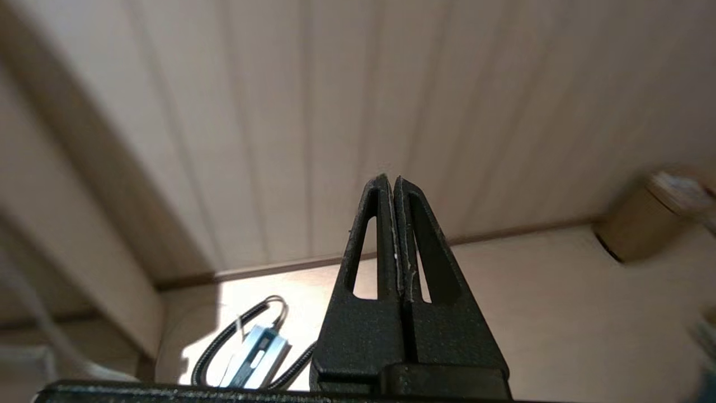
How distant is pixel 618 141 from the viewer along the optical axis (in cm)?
91.5

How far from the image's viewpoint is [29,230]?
1.656 feet

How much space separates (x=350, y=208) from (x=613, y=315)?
851 millimetres

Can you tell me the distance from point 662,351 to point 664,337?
1.90 inches

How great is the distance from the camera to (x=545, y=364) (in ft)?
3.192

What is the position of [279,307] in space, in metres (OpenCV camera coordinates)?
(-0.229, 0.295, 1.016)

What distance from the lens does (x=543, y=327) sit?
1032 mm

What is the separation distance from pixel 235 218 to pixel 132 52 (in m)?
0.423

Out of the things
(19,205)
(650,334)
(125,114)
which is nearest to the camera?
(19,205)

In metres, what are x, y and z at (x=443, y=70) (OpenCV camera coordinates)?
(0.156, -0.249, 0.675)

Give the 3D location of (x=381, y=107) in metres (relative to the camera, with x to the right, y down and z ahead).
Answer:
(0.042, -0.190, 0.716)

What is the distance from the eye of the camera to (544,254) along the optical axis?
1.164m

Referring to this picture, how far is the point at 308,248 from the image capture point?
40.74 inches

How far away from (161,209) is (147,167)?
0.416ft

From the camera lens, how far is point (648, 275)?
3.740ft

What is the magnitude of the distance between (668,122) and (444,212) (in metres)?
0.591

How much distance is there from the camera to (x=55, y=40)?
0.519 m

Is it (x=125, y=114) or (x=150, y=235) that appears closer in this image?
(x=125, y=114)

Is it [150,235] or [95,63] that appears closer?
[95,63]

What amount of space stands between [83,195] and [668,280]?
158.9 centimetres

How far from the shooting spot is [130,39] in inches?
21.21

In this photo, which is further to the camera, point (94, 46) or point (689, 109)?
point (689, 109)

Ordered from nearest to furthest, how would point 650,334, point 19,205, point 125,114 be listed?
1. point 19,205
2. point 125,114
3. point 650,334
